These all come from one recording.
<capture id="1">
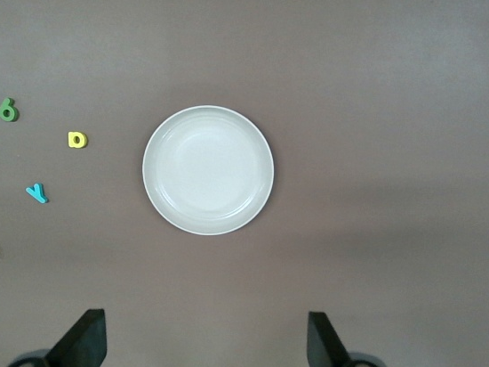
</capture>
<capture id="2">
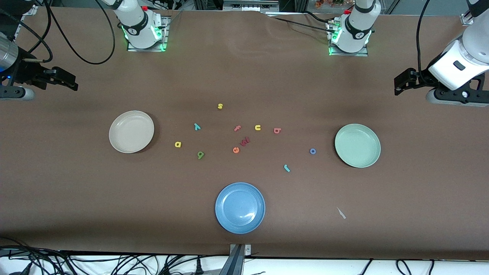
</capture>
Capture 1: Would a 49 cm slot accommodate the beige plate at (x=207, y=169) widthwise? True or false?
True

